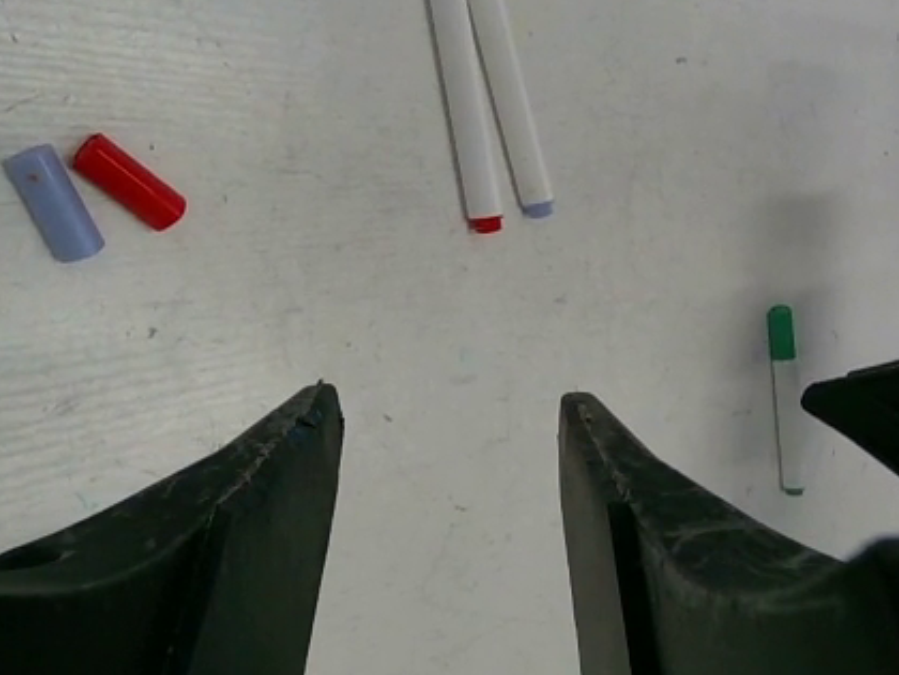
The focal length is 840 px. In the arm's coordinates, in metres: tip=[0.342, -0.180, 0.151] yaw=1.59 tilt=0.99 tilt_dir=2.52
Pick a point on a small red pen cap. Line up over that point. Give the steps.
Small red pen cap: pixel (99, 157)
Spot straight below the gripper: (154, 320)
Error right in the image ≈ -0.016 m
Error up in the image ≈ 0.047 m
Image right, in the arm's axes = (cos(yaw), sin(yaw)) = (cos(1.59), sin(1.59)) = (-0.019, 1.000)
Image up, in the arm's axes = (-sin(yaw), cos(yaw)) = (-1.000, -0.019)
Move = error right × image right + error up × image up = -0.016 × (-0.019, 1.000) + 0.047 × (-1.000, -0.019) = (-0.047, -0.017) m
New position = tip + move = (0.342, -0.180) + (-0.047, -0.017) = (0.295, -0.197) m
Length of the move = √((-0.047)² + (-0.017)²) = 0.050 m
Lined up before the move (within 0.02 m)? 0.050 ≥ 0.02, so no
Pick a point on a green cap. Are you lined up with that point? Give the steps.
Green cap: pixel (780, 318)
Spot straight below the gripper: (154, 320)
Error right in the image ≈ 0.343 m
Error up in the image ≈ -0.034 m
Image right, in the arm's axes = (cos(yaw), sin(yaw)) = (cos(1.59), sin(1.59)) = (-0.019, 1.000)
Image up, in the arm's axes = (-sin(yaw), cos(yaw)) = (-1.000, -0.019)
Move = error right × image right + error up × image up = 0.343 × (-0.019, 1.000) + (-0.034) × (-1.000, -0.019) = (0.027, 0.344) m
New position = tip + move = (0.342, -0.180) + (0.027, 0.344) = (0.369, 0.164) m
Length of the move = √(0.027² + 0.344²) = 0.345 m
Lined up (within 0.02 m)? 0.345 ≥ 0.02, so no
